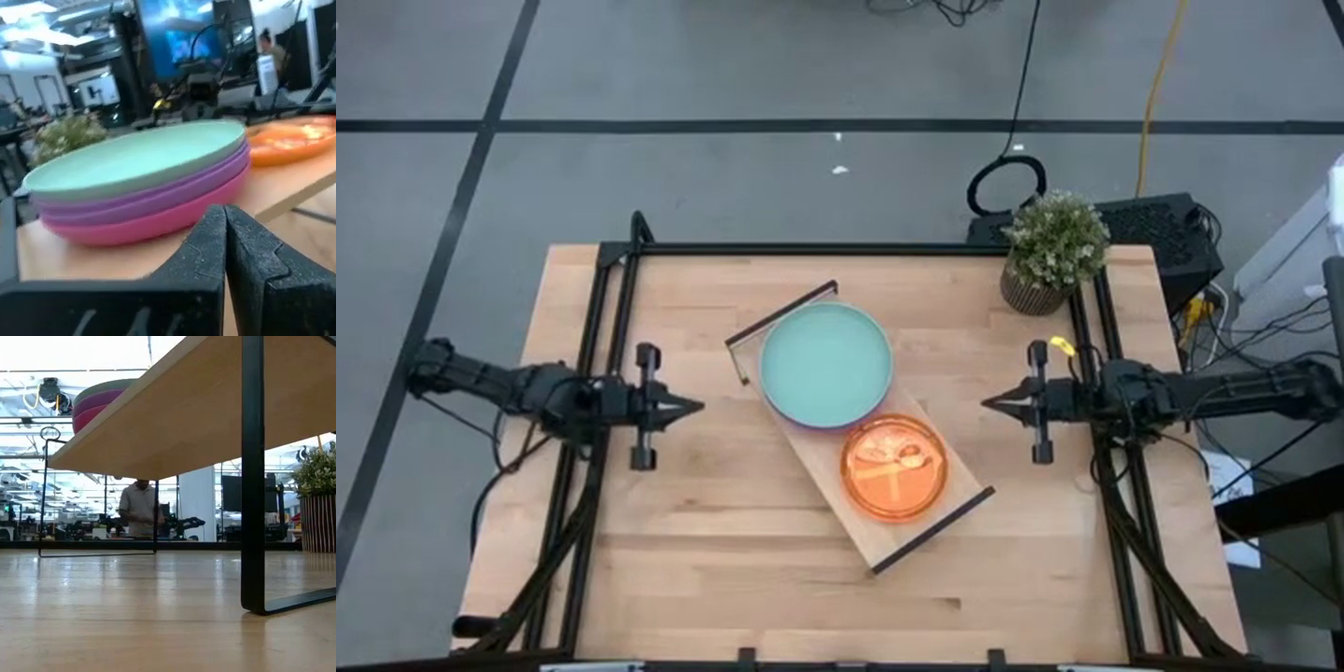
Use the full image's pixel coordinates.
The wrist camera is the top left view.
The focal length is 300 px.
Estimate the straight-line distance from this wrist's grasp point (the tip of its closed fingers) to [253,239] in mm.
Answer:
32

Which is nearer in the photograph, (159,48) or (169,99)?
(169,99)

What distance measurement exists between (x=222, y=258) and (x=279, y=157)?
0.250 metres

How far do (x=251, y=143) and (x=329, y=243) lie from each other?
0.567 ft

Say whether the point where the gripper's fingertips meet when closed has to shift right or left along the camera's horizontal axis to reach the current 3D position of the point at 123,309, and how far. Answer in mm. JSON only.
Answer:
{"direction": "left", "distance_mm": 26}

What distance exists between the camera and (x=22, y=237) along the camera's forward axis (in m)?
0.294

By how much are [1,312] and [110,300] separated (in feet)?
0.045

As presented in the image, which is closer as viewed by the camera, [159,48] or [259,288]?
[259,288]

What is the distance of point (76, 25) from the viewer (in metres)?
4.704

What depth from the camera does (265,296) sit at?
5.9 centimetres

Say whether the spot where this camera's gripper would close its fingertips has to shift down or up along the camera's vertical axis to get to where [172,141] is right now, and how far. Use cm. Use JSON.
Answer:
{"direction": "up", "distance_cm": 5.1}

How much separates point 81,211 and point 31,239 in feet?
0.374

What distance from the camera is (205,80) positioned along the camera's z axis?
1.855 ft

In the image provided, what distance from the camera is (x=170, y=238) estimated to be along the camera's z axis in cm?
21.3

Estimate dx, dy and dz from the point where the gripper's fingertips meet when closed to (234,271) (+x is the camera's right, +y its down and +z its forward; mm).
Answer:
(-2, 9, -24)

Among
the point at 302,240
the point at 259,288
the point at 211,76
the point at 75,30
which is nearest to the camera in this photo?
the point at 259,288

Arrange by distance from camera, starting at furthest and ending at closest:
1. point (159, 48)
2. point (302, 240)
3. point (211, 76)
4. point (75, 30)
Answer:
point (75, 30) → point (159, 48) → point (211, 76) → point (302, 240)

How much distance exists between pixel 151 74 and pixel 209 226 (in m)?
1.003

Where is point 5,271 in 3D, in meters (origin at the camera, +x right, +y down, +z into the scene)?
(-0.081, 0.052, 0.157)

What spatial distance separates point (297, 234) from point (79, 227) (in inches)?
13.44

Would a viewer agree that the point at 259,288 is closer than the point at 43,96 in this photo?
Yes

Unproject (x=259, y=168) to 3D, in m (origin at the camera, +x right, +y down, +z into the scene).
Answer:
(0.095, 0.000, 0.308)

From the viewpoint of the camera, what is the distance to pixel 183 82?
23.29 inches

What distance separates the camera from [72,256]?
0.228 m

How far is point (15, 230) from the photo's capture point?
0.218m

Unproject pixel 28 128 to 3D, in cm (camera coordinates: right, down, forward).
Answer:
(-186.6, -53.4, 426.4)

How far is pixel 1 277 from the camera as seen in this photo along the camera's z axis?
0.498 ft
